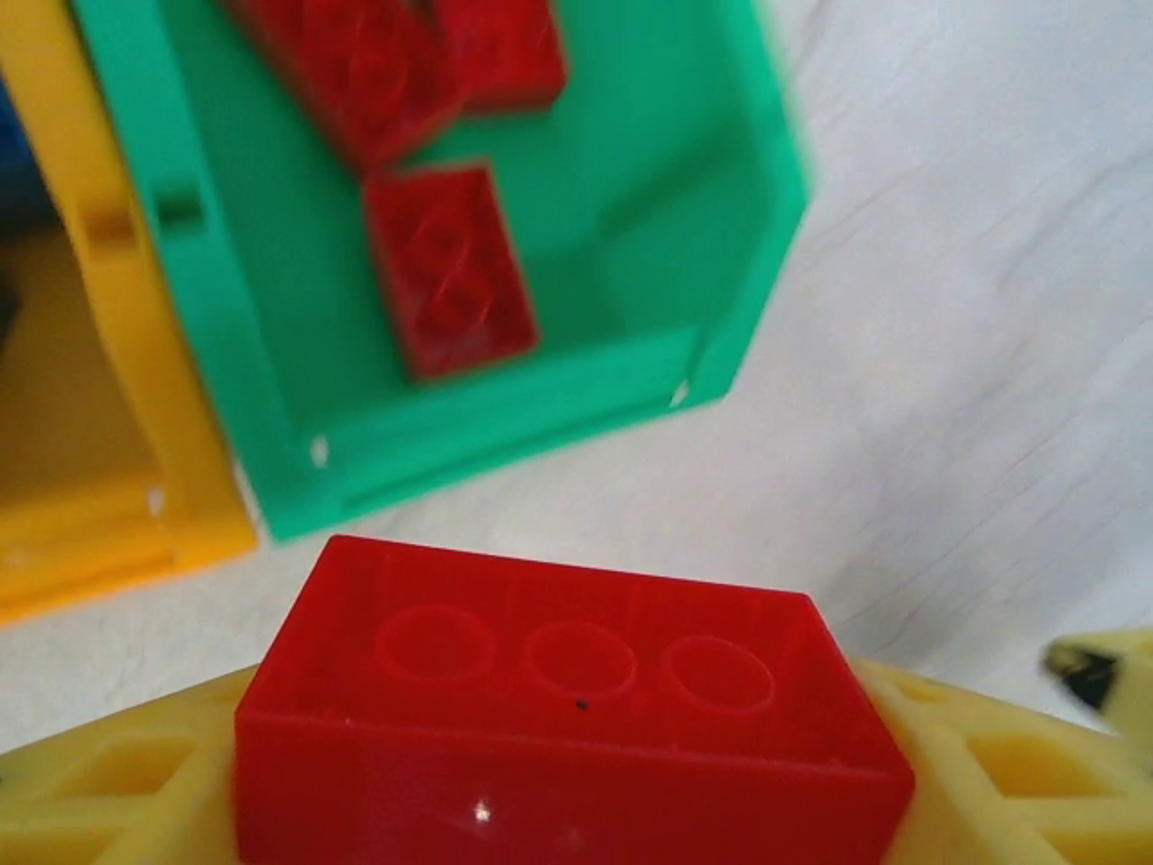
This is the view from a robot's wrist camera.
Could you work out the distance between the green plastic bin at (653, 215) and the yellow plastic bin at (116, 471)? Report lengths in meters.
0.13m

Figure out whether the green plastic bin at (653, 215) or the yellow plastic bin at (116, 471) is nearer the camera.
the yellow plastic bin

